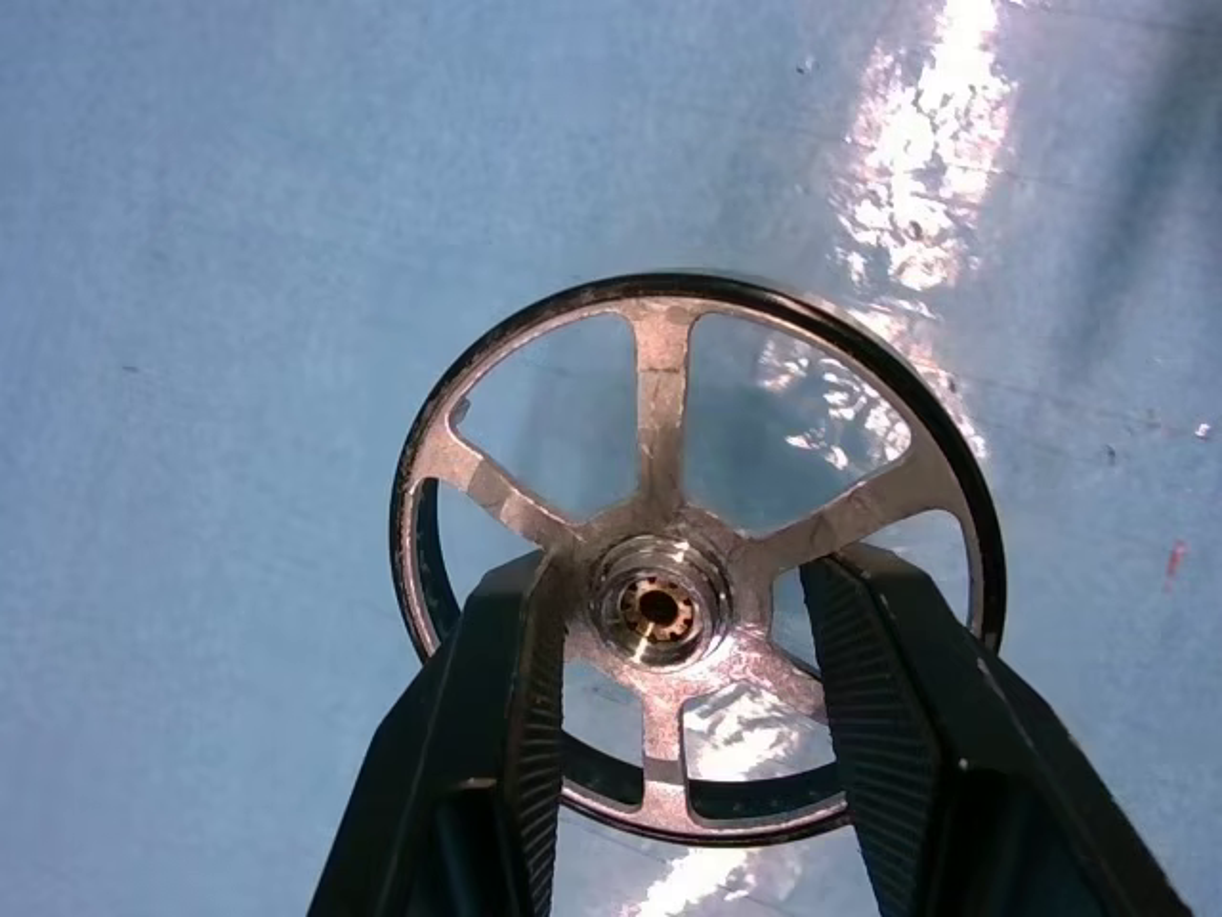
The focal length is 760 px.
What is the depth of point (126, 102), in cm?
22.0
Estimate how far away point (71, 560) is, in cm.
22.3
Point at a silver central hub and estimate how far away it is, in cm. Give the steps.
Position in the image: (659, 591)
Edge pixels: (595, 596), (725, 606)
Size in pixels = sqrt((725 - 595)^2 + (606 - 596)^2) = 130 px
True size ≈ 1.7 cm
Depth = focal length * true size / size in pixels = 760 * 1.7 / 130 = 9.9 cm
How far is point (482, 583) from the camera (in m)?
0.090
